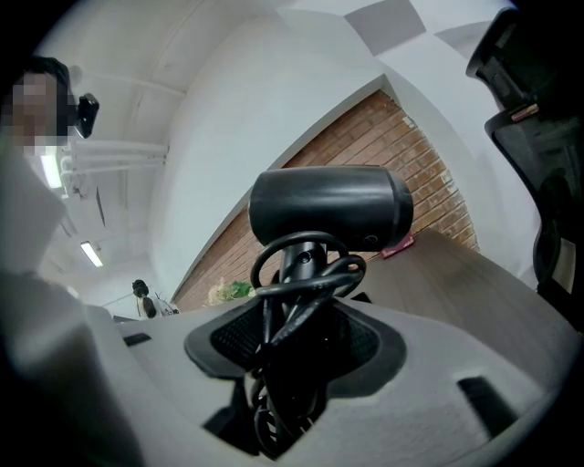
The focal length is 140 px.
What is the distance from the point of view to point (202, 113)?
2.778ft

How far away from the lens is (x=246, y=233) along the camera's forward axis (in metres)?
1.004

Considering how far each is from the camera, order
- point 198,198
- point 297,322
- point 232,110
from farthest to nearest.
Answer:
point 198,198 > point 232,110 > point 297,322

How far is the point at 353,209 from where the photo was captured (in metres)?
0.095

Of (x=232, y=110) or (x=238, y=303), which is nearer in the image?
(x=238, y=303)

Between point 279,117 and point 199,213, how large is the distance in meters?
0.966

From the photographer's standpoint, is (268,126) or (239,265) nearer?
(268,126)

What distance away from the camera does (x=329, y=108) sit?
47.2 centimetres

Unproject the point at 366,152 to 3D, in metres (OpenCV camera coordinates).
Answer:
(0.356, -0.364, 0.563)

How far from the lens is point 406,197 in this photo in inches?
3.48

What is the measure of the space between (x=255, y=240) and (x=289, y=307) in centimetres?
91.8

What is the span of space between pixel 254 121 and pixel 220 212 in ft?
2.031

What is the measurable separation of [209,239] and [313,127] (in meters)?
1.083

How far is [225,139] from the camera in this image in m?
0.758

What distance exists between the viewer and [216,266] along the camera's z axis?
1.308 meters

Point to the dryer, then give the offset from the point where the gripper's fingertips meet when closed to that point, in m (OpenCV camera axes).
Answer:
(328, 205), offset (0.034, -0.070, -0.009)

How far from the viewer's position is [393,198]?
87 mm

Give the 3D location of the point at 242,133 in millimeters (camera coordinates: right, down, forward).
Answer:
(-294, -563, 693)
